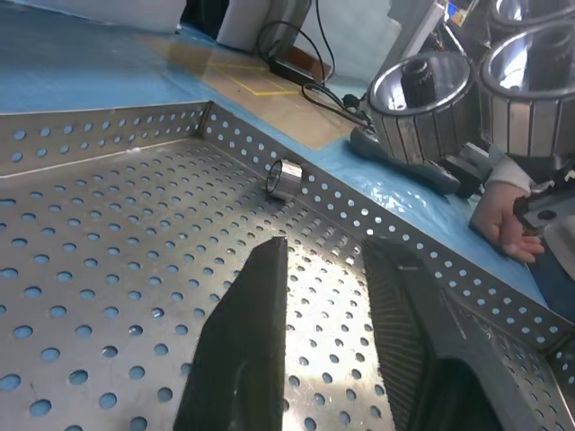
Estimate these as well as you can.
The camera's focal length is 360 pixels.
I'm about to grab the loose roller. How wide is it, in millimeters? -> 33
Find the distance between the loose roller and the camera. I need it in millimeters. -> 305
